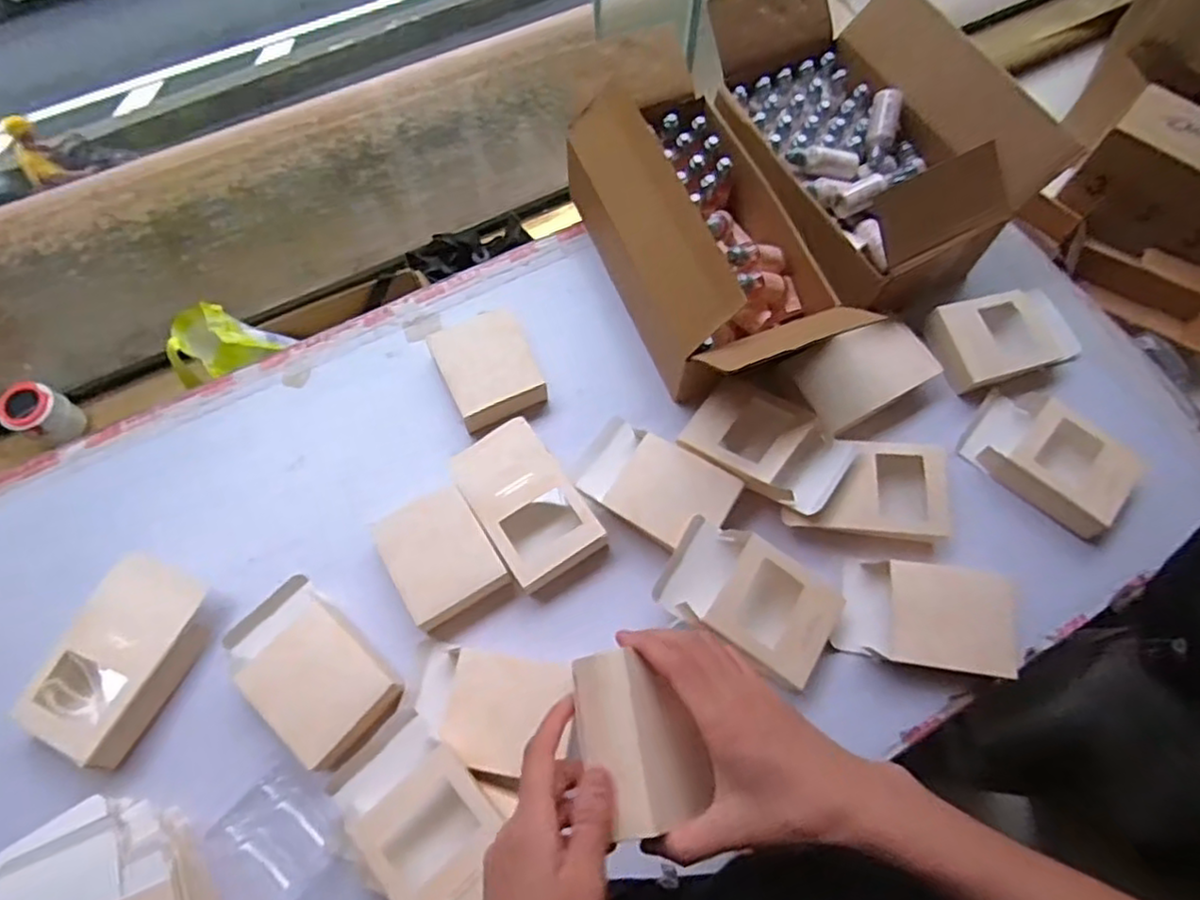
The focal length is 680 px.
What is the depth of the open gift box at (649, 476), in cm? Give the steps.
Endpoints: (591, 446), (724, 522)
Actual span ≈ 14.8 cm
Span in the image = √((724 - 591)² + (522 - 446)²) = 153 px
Distance from the camera = focal length × actual span / span in the image = 680 × 14.8 / 153 = 65.8 cm
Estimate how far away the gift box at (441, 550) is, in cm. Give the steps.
Endpoints: (407, 504), (469, 608)
Actual span ≈ 11.3 cm
Span in the image = √((469 - 407)² + (608 - 504)²) = 121 px
Distance from the camera = focal length × actual span / span in the image = 680 × 11.3 / 121 = 63.5 cm
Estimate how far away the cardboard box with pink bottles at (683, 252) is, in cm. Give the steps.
Endpoints: (614, 90), (756, 365)
Actual span ≈ 32.2 cm
Span in the image = √((756 - 614)² + (365 - 90)²) = 309 px
Distance from the camera = focal length × actual span / span in the image = 680 × 32.2 / 309 = 70.9 cm
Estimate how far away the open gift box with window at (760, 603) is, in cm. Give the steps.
Endpoints: (675, 548), (827, 643)
Actual span ≈ 16.0 cm
Span in the image = √((827 - 675)² + (643 - 548)²) = 179 px
Distance from the camera = focal length × actual span / span in the image = 680 × 16.0 / 179 = 60.8 cm
